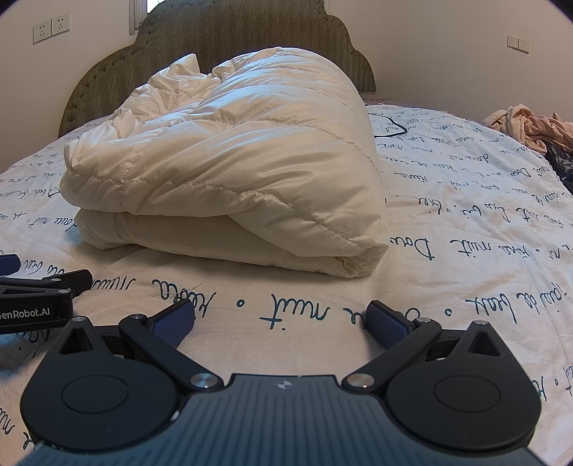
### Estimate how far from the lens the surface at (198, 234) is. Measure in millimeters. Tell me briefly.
About 161 mm from the camera.

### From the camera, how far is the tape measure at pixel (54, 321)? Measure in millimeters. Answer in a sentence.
This photo doesn't show any tape measure.

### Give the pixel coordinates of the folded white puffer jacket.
(229, 179)

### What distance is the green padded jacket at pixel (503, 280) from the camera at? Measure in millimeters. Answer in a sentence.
No green padded jacket in view, so I can't say.

